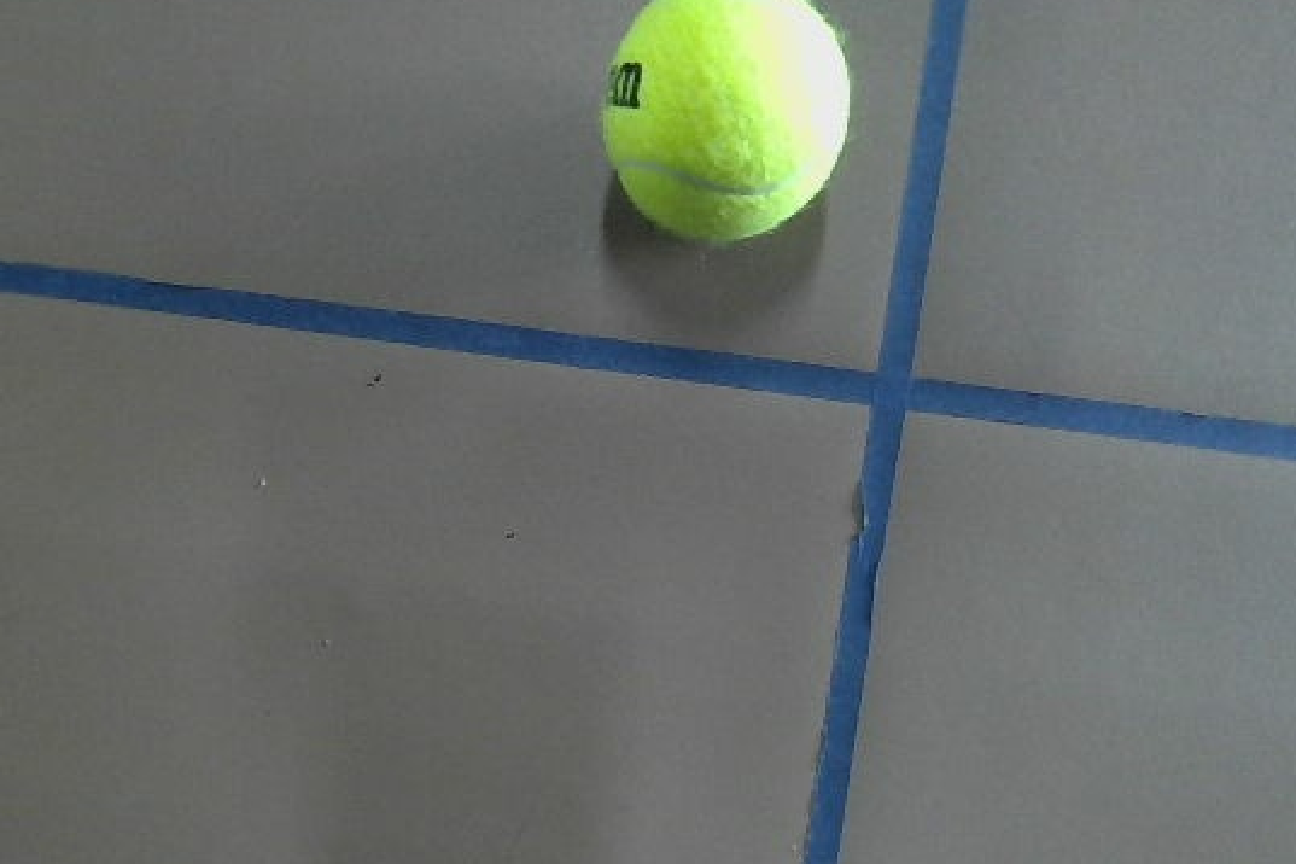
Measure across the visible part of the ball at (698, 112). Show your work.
Real size ~ 6.4 cm
Opposite edges: (604, 112), (848, 112)
Apparent size = 848 - 604 = 244 px
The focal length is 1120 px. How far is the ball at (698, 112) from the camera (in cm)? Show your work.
Depth = focal length * real size / apparent size = 1120 * 6.4 / 244 = 29.4 cm
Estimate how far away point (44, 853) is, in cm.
36.3
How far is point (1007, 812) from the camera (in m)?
0.340
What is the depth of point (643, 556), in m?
0.347
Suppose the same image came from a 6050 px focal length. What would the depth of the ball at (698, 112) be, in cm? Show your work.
Depth = focal length * real size / apparent size = 6050 * 6.4 / 244 = 158.7 cm
